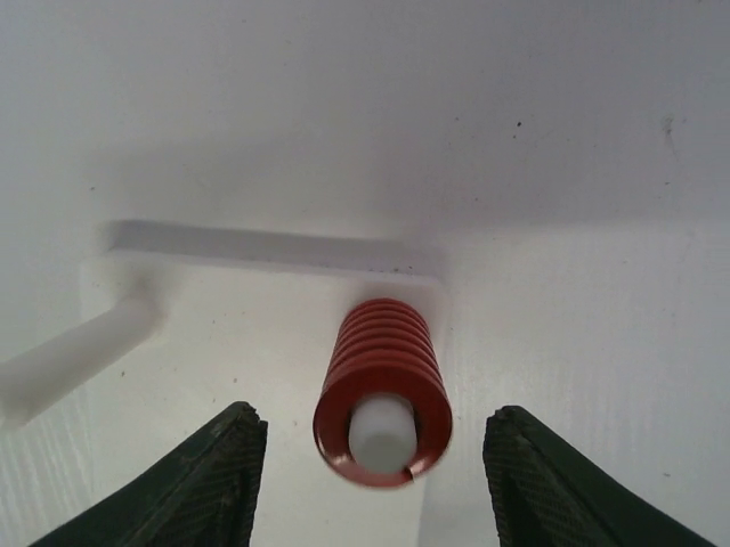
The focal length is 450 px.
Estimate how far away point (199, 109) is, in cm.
14.4
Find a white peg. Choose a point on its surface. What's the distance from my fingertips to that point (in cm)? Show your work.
Where the fingertips would meet: at (369, 428), depth: about 9.6 cm
White peg: at (382, 435), depth: about 9.0 cm
Forward = object depth - fingertip depth = 9.0 - 9.6 = -0.6 cm
Right of the fingertips: about 0.3 cm
Down from the fingertips: about -0.1 cm
Straight-line distance = sqrt(forward^2 + right^2 + down^2) = sqrt((-0.6)^2 + 0.3^2 + (-0.1)^2) = 0.7 cm
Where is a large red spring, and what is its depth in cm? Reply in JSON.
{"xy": [382, 388], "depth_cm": 9.5}
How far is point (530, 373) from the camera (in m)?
0.162
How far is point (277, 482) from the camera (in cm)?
15.8
